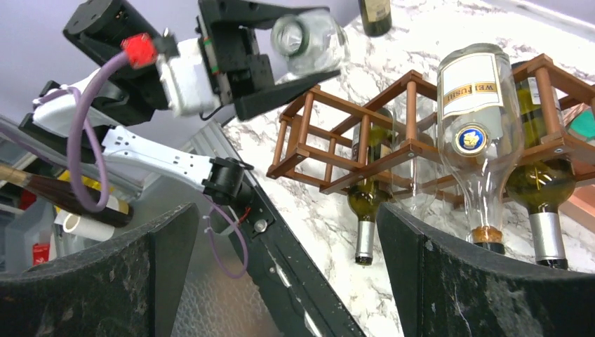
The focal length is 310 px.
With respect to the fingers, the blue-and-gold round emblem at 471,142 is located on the right.
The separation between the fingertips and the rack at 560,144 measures 338 mm.
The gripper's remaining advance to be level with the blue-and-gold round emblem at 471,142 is 151 mm.
